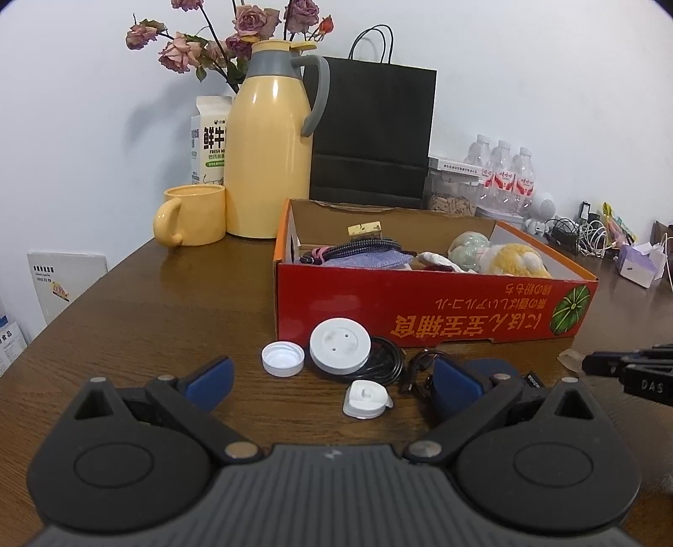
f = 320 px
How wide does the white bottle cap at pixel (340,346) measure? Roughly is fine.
~40 mm
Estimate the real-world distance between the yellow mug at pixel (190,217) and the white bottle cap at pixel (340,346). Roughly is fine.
~316 mm
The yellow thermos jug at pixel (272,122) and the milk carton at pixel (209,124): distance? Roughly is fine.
~149 mm
